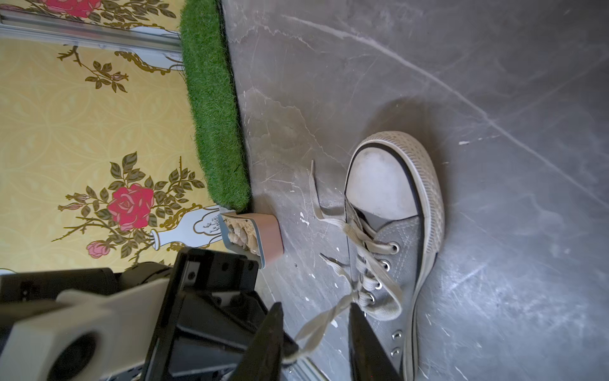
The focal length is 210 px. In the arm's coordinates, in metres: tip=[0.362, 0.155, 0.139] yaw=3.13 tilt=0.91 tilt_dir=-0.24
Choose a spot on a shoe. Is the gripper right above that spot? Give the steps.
Shoe: at (400, 237)
Going straight down, the gripper lands at: (422, 241)
Offset right in the picture ≈ -0.012 m
Offset up in the picture ≈ 0.001 m
Picture right, in the arm's axes = (cos(yaw), sin(yaw)) = (cos(3.13), sin(3.13)) = (-1.000, 0.012)
Picture up, in the arm's axes = (-sin(yaw), cos(yaw)) = (-0.012, -1.000)
Move = offset right × picture right + offset up × picture up = -0.012 × (-1.000, 0.012) + 0.001 × (-0.012, -1.000) = (0.012, -0.001) m
New position = tip + move = (0.362, 0.155) + (0.012, -0.001) = (0.374, 0.154) m
Length of the move = √(0.012² + (-0.001)²) = 0.012 m
Lined up (within 0.02 m)? 0.012 < 0.02, so yes
